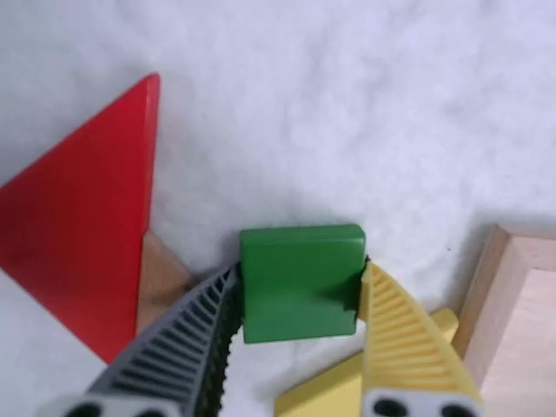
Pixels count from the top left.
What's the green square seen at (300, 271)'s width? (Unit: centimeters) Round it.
3
